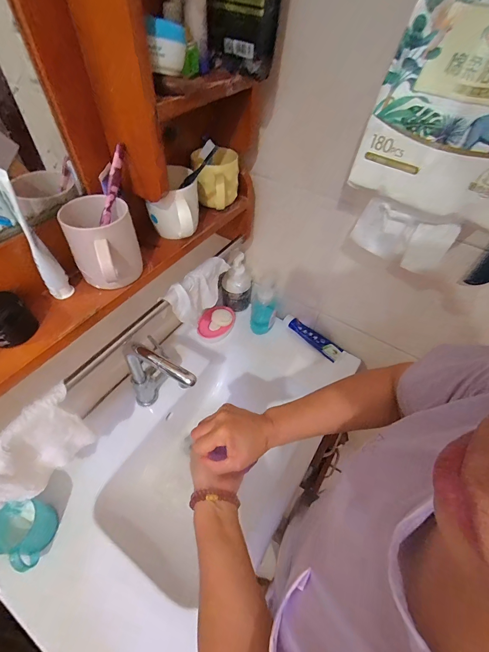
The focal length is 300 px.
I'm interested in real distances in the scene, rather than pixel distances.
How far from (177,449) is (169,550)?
21.7 cm

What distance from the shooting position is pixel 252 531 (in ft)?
2.146

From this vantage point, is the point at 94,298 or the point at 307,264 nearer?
the point at 94,298

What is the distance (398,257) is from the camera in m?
0.484

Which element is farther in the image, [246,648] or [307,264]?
[307,264]

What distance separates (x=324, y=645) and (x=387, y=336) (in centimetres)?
66.4

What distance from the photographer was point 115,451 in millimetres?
656

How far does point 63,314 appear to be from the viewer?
1.353ft

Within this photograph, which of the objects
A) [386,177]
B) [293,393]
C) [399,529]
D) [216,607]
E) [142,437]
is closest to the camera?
[399,529]

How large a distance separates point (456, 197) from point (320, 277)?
1.209ft

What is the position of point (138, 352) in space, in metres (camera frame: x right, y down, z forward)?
(-0.179, 0.045, 0.505)

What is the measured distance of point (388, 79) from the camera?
37.4 cm

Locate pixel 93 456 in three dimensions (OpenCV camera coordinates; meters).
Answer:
(-0.319, 0.274, 0.629)

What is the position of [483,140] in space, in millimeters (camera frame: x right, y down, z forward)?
(277, -215, 346)

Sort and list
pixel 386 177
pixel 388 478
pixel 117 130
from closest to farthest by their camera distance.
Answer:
pixel 388 478 < pixel 117 130 < pixel 386 177

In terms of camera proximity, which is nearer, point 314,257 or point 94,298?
point 94,298

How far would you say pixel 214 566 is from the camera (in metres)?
0.350

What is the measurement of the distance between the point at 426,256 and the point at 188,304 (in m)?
0.403

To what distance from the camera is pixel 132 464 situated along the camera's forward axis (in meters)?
0.693

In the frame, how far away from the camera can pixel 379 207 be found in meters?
0.463

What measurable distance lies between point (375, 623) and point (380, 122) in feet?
1.667

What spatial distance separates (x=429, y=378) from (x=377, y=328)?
15.46 inches

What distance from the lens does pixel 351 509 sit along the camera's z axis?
29.6 centimetres
